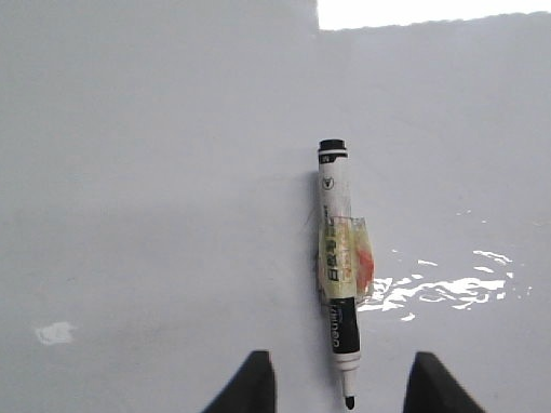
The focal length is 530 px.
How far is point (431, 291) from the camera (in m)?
0.294
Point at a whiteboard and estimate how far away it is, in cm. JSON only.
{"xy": [516, 141], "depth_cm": 29.9}
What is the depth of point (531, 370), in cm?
29.8
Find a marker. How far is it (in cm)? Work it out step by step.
Position in the image: (336, 254)
Endpoints: (331, 139), (345, 402)
Size in pixels = √((345 − 331)² + (402 − 139)²) = 263 px
True size ≈ 13.2 cm
Depth = focal length × true size / size in pixels = 530 × 13.2 / 263 = 26.6 cm
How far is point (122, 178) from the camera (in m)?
0.281
